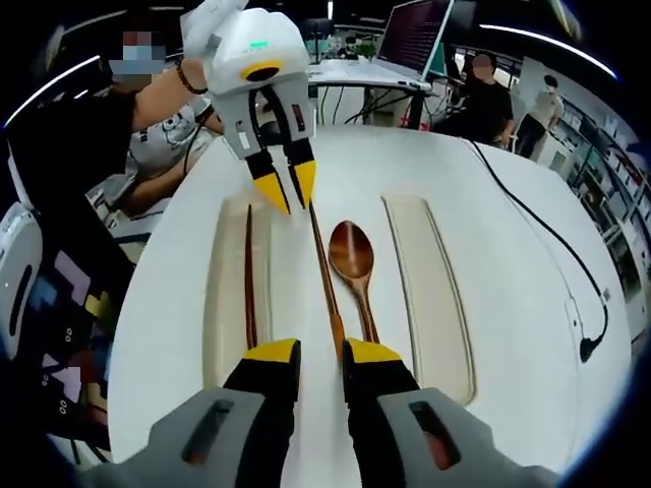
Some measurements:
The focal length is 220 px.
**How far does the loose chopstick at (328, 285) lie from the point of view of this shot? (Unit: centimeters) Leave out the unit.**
18.0

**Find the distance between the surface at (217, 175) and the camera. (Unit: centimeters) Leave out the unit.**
29.9

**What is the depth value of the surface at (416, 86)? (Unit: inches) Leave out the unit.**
11.3

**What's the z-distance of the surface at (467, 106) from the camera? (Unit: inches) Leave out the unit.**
48.2

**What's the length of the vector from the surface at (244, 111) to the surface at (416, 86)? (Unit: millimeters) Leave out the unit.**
330

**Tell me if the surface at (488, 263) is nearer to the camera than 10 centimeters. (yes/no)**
no

